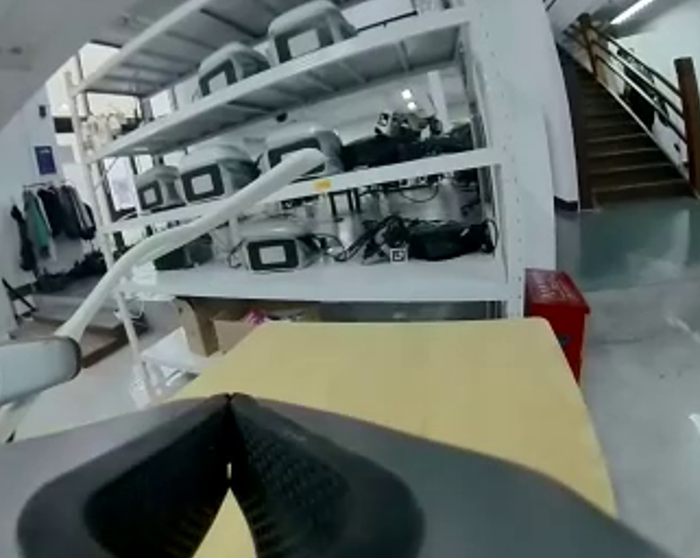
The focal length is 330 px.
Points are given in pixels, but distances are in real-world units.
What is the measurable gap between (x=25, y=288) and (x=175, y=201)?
12.295ft

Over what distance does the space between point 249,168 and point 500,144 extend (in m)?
1.022

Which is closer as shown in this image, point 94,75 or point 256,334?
point 256,334

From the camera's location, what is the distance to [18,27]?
1.262 meters

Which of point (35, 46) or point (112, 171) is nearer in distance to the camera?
point (35, 46)

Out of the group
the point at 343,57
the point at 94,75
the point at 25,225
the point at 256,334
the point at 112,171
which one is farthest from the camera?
the point at 112,171

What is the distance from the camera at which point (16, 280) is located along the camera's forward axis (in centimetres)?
292.8

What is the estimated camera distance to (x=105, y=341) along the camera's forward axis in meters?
2.160

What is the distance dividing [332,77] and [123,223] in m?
1.262

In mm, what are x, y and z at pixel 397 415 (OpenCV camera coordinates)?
(69, 179, 446)

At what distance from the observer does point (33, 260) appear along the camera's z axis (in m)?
3.075

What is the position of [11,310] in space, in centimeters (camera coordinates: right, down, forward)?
(-403.5, 54.9, 267.4)

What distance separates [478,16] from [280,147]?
33.19 inches

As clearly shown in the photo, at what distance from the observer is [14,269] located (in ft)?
9.468

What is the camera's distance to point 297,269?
4.911ft

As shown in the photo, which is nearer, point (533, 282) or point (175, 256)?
point (533, 282)

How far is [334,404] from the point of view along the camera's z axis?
18.98 inches

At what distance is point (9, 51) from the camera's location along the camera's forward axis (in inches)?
56.77

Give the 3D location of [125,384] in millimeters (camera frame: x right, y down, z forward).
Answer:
(-1377, 736, 1757)

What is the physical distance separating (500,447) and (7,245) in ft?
16.994

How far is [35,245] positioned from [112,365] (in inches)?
111.61

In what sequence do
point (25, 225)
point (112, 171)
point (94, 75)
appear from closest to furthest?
1. point (94, 75)
2. point (25, 225)
3. point (112, 171)

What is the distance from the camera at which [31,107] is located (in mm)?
2877
